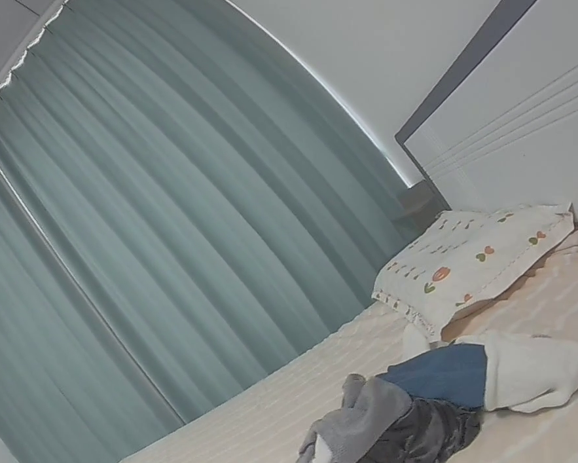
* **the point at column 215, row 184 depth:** 1.74 m
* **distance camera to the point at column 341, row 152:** 1.75 m
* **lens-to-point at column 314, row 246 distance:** 1.73 m
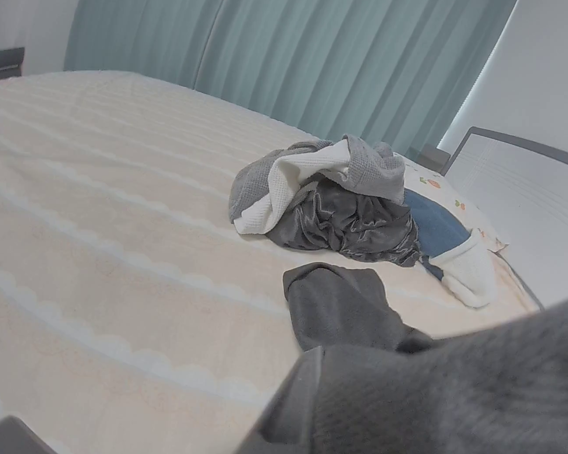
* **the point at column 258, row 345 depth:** 0.16 m
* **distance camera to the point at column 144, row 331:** 0.14 m
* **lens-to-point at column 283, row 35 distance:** 1.18 m
